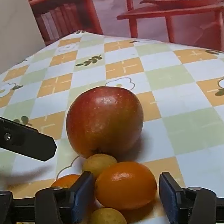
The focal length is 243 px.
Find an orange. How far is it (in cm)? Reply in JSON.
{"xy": [125, 186], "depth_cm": 15.5}
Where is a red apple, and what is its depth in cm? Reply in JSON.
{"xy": [104, 121], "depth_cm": 18.7}
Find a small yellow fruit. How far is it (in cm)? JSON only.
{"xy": [99, 164], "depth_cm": 18.1}
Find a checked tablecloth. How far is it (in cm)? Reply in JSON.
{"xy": [218, 121], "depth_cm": 22.8}
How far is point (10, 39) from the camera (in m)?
1.119
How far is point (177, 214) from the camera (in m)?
0.098
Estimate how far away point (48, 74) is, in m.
0.418
